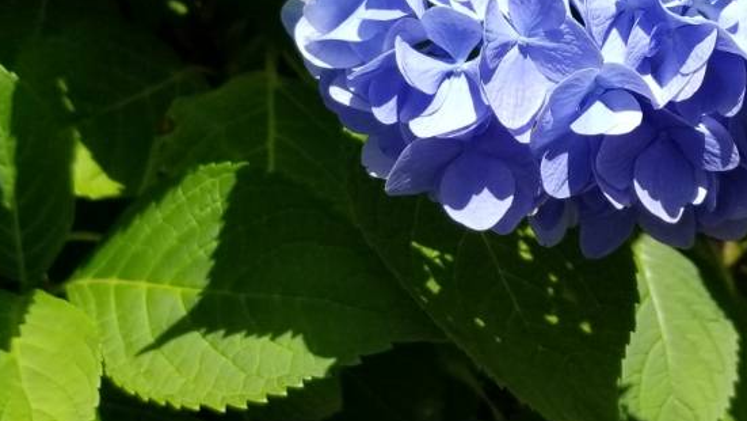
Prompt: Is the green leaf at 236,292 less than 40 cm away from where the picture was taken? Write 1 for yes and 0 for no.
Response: 0

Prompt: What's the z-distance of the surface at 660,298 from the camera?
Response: 67.0 cm

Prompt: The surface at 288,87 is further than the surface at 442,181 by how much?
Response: 17.1 cm

